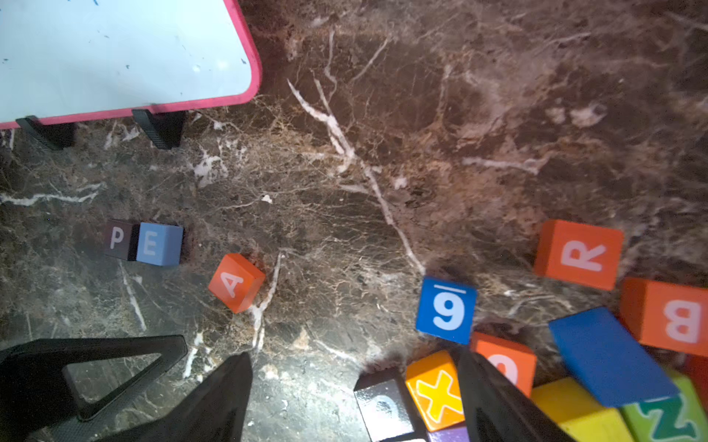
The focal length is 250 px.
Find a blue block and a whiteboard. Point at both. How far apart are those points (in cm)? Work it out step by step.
Blue block: pixel (606, 360), depth ≈ 12.2 cm
Whiteboard: pixel (94, 59), depth ≈ 17.1 cm
Difference in the image plane ≈ 34.7 cm
Depth difference = 17.1 − 12.2 = 4.9 cm
Total distance = √(difference in the image plane² + depth difference²) = √(34.7² + 4.9²) = 35.0 cm
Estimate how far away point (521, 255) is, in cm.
14.8
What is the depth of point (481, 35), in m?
0.158
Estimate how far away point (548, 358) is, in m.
0.142
